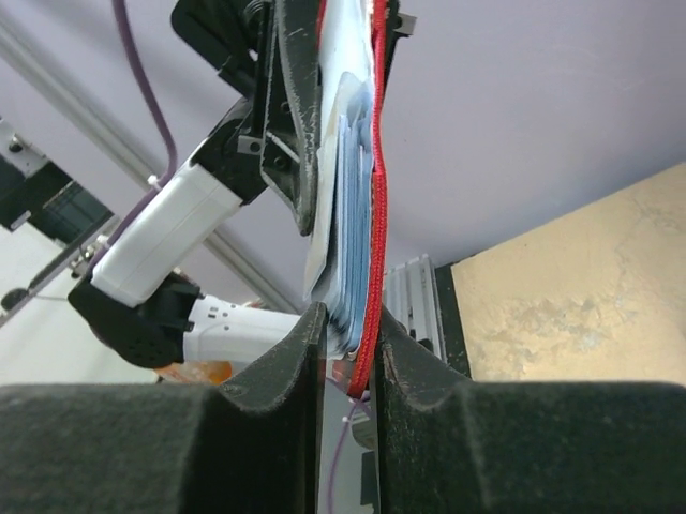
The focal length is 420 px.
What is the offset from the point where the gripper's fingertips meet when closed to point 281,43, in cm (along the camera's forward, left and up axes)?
(4.9, 3.1, 12.0)

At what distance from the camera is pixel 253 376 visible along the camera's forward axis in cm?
8.2

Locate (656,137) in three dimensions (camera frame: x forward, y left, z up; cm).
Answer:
(59.8, -44.1, 18.0)

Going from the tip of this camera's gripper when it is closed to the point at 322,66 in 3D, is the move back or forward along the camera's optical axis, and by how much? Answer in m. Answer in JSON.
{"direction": "forward", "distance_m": 0.044}

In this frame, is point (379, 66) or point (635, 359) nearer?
point (379, 66)

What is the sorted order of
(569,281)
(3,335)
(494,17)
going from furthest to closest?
(3,335) → (569,281) → (494,17)

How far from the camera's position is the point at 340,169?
127 mm

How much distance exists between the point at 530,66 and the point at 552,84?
1.64 inches

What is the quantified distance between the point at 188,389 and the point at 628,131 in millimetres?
727

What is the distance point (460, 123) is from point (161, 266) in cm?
45.6

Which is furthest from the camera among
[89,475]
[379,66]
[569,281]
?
[569,281]

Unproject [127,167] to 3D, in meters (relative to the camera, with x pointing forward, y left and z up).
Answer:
(0.663, 0.354, 0.151)

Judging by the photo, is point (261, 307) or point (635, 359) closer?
point (635, 359)

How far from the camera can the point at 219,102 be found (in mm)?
612

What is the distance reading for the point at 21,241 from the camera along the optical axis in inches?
98.32

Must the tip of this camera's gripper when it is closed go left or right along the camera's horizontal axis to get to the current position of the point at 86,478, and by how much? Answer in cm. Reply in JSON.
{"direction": "left", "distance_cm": 1.8}

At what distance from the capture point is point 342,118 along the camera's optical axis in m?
0.133

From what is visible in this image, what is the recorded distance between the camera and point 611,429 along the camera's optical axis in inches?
1.25

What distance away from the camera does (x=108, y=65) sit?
59.3 centimetres

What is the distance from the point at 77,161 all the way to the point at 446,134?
2.569 feet

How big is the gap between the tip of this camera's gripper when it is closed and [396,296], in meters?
0.614

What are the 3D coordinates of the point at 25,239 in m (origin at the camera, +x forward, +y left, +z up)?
(2.515, 1.967, 0.141)

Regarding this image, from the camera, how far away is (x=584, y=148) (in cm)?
62.0

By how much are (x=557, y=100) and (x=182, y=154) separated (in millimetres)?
572

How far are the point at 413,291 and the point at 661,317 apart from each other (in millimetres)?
366

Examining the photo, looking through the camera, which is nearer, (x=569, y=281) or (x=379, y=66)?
(x=379, y=66)

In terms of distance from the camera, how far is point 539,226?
67.8 cm
